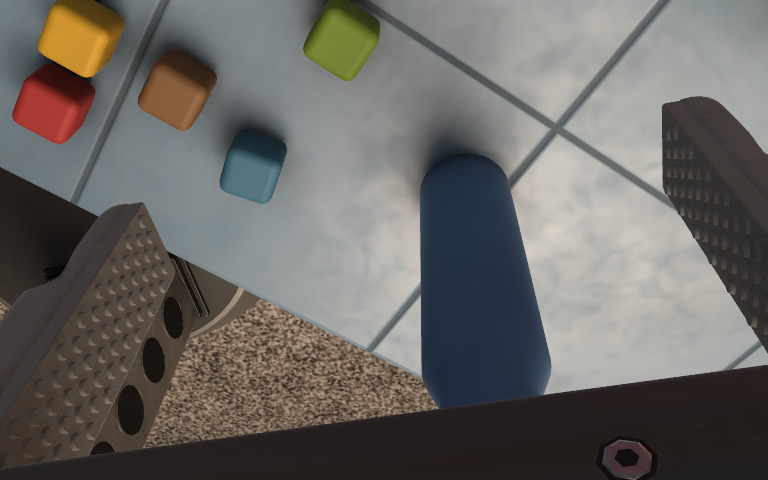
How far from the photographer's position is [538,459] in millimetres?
59

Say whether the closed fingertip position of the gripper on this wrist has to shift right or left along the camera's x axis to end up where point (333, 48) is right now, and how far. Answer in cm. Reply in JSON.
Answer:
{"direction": "left", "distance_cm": 3.1}

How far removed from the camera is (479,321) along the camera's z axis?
30.9cm

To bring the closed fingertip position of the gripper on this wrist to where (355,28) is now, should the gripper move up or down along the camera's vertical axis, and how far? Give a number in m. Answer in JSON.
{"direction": "up", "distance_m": 0.104}

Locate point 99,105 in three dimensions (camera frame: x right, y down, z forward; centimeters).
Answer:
(-18.0, -8.5, 44.4)

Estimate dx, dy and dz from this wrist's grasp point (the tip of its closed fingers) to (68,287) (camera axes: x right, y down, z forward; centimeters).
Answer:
(-6.1, 1.9, -2.5)

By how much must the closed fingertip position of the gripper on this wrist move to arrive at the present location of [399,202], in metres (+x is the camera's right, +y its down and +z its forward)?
(0.007, -0.015, 0.321)

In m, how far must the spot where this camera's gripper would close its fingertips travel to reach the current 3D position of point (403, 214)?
0.326

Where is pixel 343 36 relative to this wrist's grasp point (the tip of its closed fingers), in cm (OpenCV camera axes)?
(-2.5, -10.1, 22.7)

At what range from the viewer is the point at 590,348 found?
1.759 feet

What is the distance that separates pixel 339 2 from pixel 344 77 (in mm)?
40

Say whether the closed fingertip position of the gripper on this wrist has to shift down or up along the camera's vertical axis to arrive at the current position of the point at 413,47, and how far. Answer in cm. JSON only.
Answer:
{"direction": "up", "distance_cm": 10.4}

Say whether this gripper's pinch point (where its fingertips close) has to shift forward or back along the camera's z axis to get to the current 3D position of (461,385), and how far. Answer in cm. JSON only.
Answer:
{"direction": "forward", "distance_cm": 14.1}

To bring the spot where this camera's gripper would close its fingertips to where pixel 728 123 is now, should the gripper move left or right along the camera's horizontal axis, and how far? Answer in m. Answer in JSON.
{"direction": "right", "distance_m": 0.059}

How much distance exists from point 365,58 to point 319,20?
3.2 centimetres

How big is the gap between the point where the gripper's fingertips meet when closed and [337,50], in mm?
252

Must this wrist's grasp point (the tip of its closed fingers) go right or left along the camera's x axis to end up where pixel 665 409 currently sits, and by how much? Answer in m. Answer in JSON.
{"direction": "right", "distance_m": 0.021}

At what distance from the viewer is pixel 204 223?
488 millimetres

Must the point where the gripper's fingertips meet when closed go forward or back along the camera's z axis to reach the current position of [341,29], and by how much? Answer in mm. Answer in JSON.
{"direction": "forward", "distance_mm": 225}

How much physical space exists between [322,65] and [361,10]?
39 mm
